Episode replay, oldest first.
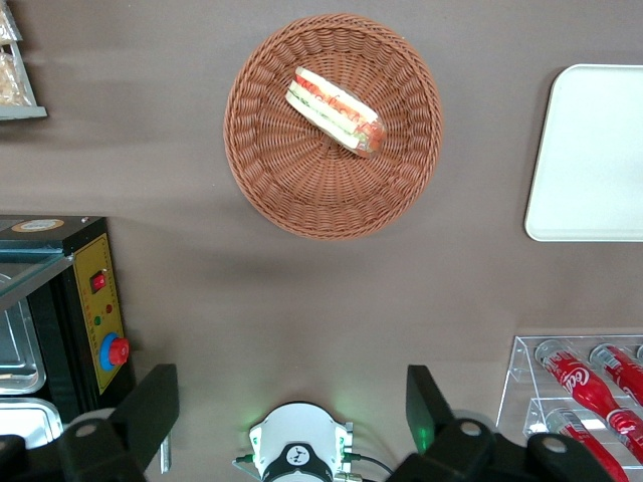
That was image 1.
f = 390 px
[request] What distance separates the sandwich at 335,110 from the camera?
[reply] 46.6 cm
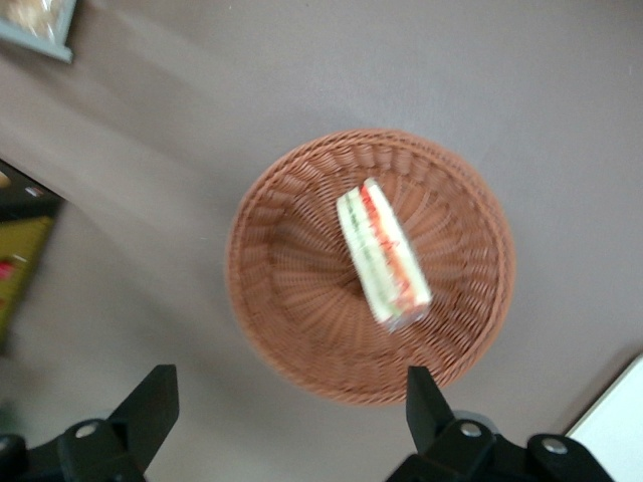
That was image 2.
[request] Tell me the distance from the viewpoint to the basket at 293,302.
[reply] 45.7 cm
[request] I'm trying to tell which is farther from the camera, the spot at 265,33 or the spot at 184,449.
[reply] the spot at 184,449
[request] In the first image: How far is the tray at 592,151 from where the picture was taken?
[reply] 59.8 cm
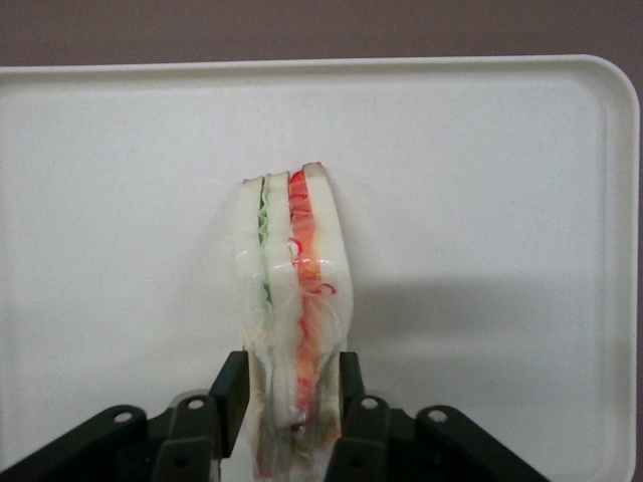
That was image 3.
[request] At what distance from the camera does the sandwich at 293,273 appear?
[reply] 16.2 cm
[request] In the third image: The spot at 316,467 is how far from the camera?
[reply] 15.7 cm
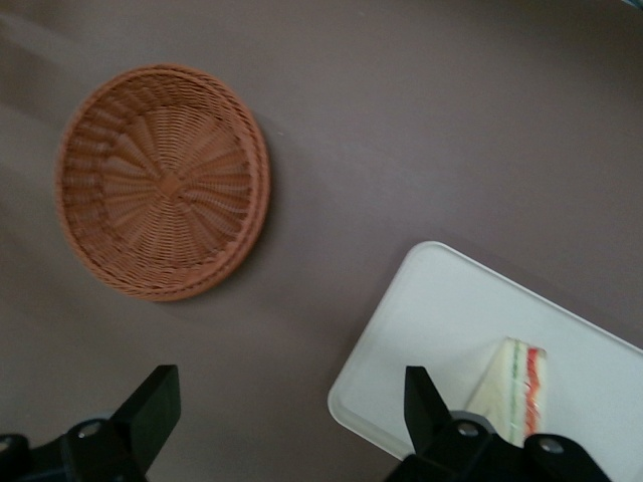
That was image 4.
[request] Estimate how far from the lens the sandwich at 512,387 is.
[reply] 45.8 cm
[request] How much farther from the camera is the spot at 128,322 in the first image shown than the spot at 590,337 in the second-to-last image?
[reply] 43.7 cm
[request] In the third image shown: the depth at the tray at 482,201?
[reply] 22.8 cm
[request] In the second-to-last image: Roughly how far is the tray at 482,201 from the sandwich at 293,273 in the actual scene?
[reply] 13.0 cm
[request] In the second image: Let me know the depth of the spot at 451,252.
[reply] 42.6 cm
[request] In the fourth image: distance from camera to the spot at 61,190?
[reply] 50.7 cm
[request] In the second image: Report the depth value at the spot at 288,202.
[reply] 43.1 cm
